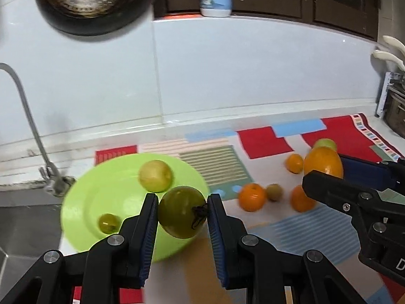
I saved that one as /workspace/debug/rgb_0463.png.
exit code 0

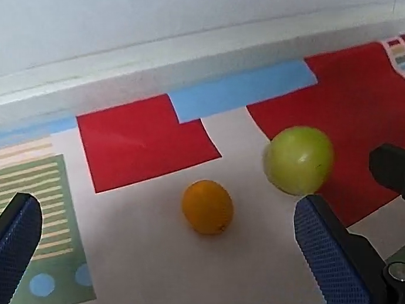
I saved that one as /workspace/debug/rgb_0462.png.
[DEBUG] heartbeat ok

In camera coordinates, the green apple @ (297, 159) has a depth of 232 mm.
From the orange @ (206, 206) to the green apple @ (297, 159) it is 70 mm.
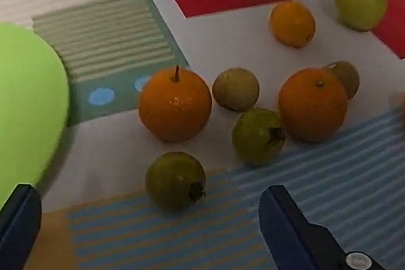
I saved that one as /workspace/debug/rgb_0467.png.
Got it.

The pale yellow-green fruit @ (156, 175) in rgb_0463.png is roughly 51 mm across.
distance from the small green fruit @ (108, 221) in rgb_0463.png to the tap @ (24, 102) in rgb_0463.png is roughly 222 mm
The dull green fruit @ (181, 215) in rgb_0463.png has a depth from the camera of 106 mm.
